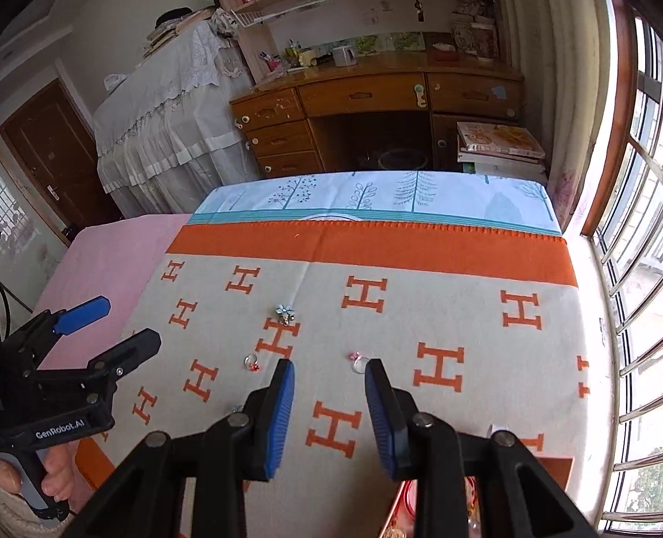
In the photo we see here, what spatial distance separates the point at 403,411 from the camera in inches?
3.15

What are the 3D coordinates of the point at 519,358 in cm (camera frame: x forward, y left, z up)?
(21.3, -18.1, -8.1)

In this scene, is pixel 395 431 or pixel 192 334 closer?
pixel 395 431

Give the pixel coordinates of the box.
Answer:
(560, 468)

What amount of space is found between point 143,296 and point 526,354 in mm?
579

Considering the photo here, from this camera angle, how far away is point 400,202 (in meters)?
0.392

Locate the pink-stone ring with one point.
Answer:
[358, 362]

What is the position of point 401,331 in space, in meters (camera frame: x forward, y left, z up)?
(0.268, -0.070, -0.061)

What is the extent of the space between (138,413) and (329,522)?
0.955ft

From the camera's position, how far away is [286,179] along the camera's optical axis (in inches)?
20.54

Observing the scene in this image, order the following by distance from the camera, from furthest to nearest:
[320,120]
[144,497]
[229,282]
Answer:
[320,120]
[229,282]
[144,497]

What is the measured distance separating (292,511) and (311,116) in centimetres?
120.6

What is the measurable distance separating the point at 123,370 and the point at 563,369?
1.174ft

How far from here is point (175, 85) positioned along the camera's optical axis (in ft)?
3.407

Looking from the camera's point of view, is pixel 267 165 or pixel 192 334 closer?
pixel 192 334

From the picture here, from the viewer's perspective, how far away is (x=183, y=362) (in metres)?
0.313

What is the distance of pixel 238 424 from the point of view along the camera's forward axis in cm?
7.2

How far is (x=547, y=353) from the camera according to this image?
0.205 m

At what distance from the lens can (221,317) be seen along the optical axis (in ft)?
1.125
